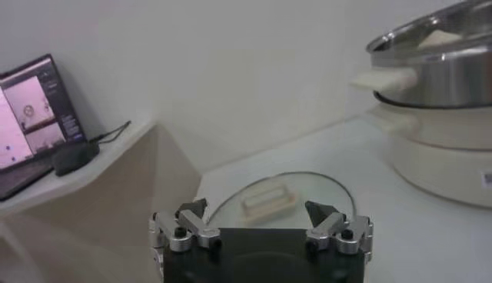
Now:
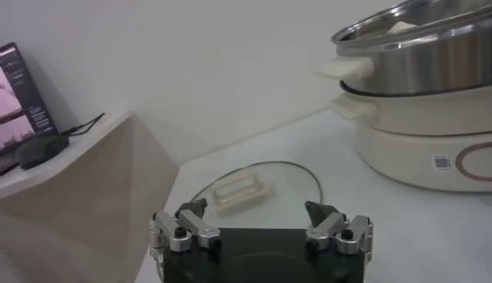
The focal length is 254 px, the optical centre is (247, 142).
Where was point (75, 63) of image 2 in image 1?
[105, 72]
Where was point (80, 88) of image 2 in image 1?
[108, 97]
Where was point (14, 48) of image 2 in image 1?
[50, 59]
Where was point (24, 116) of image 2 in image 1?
[56, 124]
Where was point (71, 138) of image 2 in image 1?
[100, 146]
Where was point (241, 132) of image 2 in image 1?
[263, 141]
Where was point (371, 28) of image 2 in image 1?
[407, 37]
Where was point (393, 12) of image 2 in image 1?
[430, 20]
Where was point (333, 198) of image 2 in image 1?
[365, 212]
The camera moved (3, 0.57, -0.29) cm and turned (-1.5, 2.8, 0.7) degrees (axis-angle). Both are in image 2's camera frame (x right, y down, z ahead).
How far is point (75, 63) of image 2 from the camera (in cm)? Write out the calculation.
Same point in image 1: (105, 72)
Lens distortion: small
Without the rotation = (105, 72) rotated by (1.5, -2.8, -0.7) degrees = (86, 64)
Disparity in x = 86 - 75 = 11 px
Pixels from centre = 86 - 247 = -161 px
Depth = (focal length · move right - pixels from centre · move ahead) / disparity = (254 · 3 - (-161) · (-0.29)) / 11 = (762 - 46.69) / 11 = 715.31 / 11 = 65.0 cm
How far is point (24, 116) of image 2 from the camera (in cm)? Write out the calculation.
Same point in image 1: (56, 124)
Lens distortion: small
Without the rotation = (56, 124) rotated by (1.5, -2.8, -0.7) degrees = (35, 119)
Disparity in x = 35 - 24 = 11 px
Pixels from centre = 35 - 247 = -212 px
Depth = (focal length · move right - pixels from centre · move ahead) / disparity = (254 · 3 - (-212) · (-0.29)) / 11 = (762 - 61.48) / 11 = 700.52 / 11 = 63.7 cm
